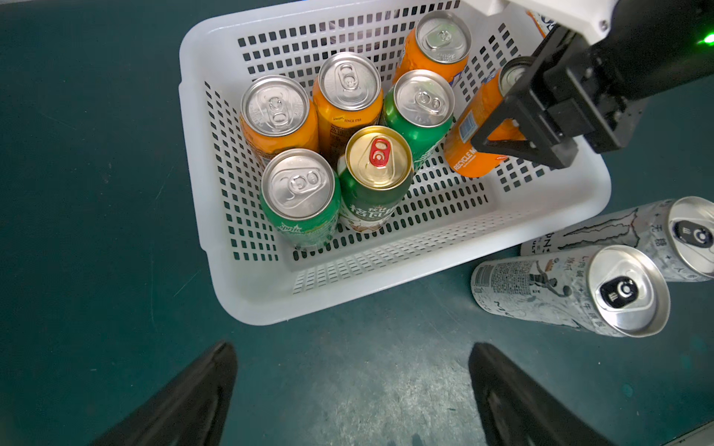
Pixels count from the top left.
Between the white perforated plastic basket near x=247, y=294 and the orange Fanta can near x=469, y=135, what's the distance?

Straight line: 23.6 cm.

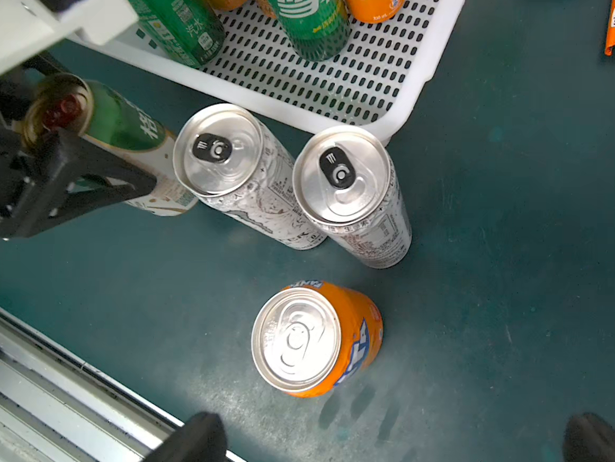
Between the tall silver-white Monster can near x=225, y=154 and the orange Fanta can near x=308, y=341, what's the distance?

Straight line: 11.1 cm.

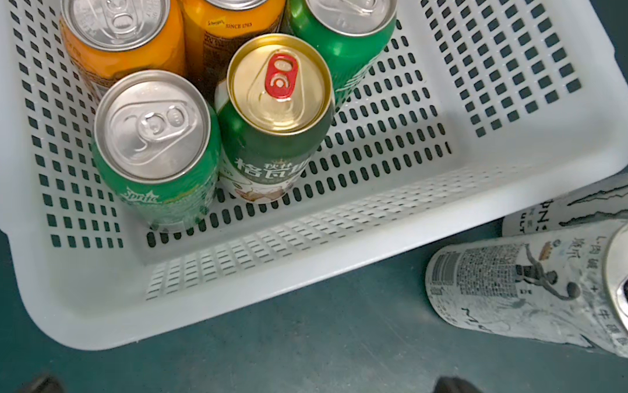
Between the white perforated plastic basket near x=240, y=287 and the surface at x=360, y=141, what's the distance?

Straight line: 18.0 cm.

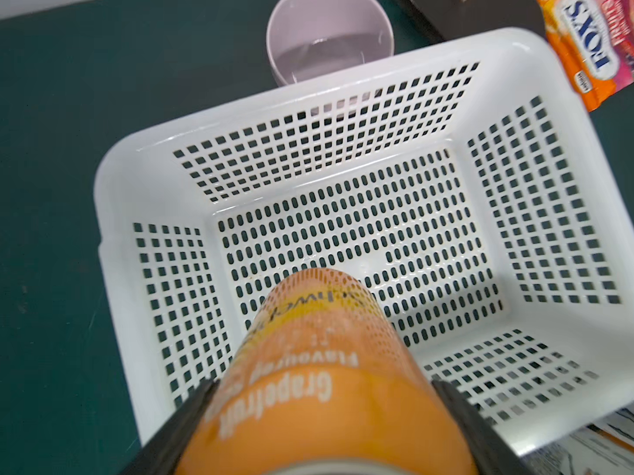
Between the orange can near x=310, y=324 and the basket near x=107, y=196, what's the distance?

Straight line: 18.6 cm.

